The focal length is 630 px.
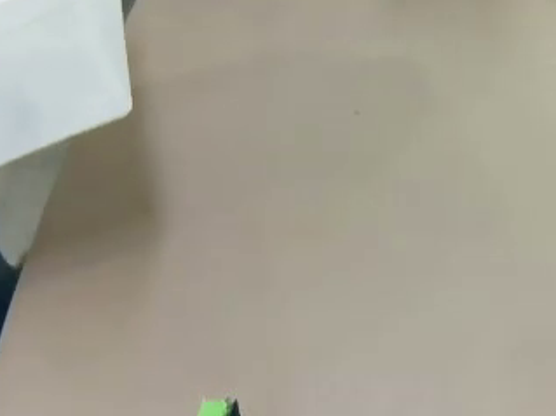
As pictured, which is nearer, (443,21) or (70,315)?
(70,315)

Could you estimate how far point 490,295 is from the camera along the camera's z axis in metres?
0.516

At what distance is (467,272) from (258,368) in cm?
19.8

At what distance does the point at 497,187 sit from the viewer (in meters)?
0.583

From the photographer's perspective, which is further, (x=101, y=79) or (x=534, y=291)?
(x=534, y=291)

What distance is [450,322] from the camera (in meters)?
0.506

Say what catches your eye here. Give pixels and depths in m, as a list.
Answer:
- basket (20, 68): 0.418 m

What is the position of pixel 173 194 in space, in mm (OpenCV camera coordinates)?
(-108, -14, 644)

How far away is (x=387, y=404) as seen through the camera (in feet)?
1.554

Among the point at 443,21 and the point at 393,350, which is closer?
the point at 393,350

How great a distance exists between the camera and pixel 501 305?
1.666 ft

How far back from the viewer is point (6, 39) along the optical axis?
395 mm

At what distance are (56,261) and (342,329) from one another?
0.983 feet

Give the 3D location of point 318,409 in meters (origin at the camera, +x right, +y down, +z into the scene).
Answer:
(0.030, 0.159, 0.481)

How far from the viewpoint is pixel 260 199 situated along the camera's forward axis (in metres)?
0.621

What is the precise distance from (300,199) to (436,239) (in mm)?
138

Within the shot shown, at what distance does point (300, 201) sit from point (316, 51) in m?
0.226

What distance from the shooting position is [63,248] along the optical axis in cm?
62.7
